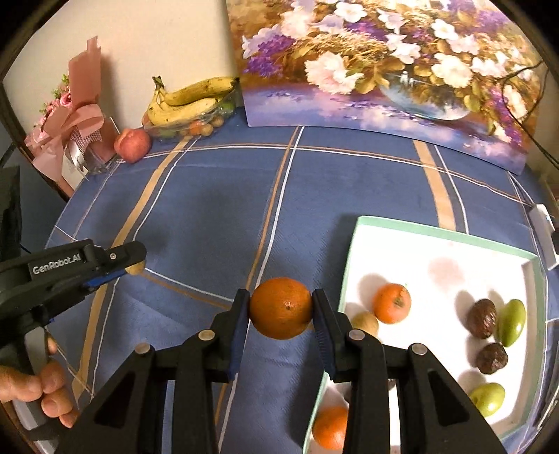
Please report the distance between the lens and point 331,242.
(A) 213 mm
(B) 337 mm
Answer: (A) 213 mm
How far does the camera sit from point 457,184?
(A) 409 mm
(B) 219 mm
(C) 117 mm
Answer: (B) 219 mm
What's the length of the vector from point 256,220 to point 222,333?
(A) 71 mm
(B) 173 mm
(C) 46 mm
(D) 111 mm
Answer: (B) 173 mm
